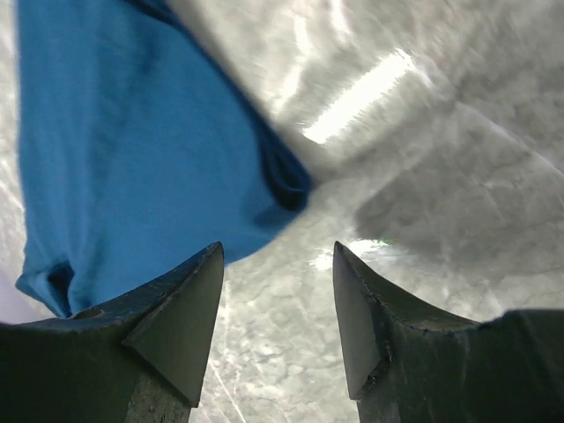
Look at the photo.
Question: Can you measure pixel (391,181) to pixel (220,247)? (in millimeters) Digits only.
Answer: 74

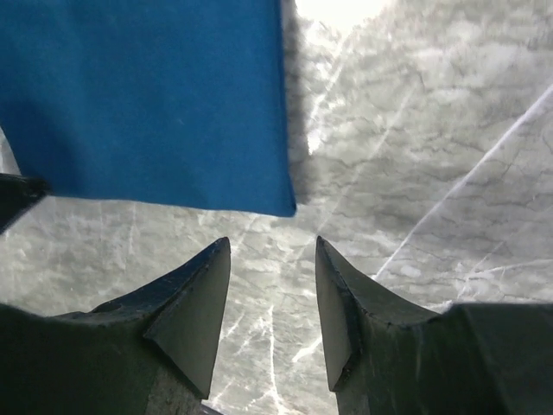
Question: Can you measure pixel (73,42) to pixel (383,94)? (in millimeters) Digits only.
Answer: 170

